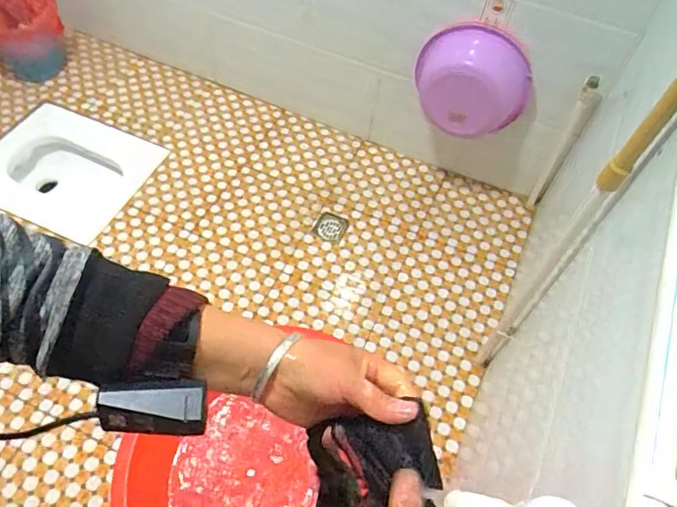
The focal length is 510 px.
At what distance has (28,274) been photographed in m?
0.320

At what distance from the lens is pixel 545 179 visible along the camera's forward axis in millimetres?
1518

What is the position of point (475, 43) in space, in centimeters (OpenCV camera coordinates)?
(33.5, -51.2, 127.7)

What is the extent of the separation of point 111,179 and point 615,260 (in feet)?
5.005

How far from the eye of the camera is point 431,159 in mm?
1654

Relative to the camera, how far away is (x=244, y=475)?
3.645ft

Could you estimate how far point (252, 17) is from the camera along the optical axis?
1581 mm

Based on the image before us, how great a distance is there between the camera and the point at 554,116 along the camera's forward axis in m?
1.366

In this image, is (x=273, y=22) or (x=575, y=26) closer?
(x=575, y=26)

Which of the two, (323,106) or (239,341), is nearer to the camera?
(239,341)

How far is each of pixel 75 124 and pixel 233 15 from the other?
0.650 m

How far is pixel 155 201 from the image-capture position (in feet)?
5.017

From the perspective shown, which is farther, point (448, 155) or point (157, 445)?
point (448, 155)

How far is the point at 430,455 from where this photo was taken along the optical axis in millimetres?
358

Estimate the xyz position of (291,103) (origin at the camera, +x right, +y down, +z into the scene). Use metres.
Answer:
(-0.159, -0.508, 1.753)

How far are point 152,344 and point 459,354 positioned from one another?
1062 millimetres

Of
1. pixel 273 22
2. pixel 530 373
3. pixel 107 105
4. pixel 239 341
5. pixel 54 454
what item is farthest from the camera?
pixel 107 105

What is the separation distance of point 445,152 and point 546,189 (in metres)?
0.319

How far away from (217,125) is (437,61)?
2.465 feet

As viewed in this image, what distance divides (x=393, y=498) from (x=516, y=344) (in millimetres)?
1069

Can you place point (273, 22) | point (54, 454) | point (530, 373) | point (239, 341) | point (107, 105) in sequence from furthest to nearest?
point (107, 105) → point (273, 22) → point (530, 373) → point (54, 454) → point (239, 341)

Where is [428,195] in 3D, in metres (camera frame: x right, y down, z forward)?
(0.281, -0.181, 1.609)

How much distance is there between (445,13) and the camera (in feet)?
4.223
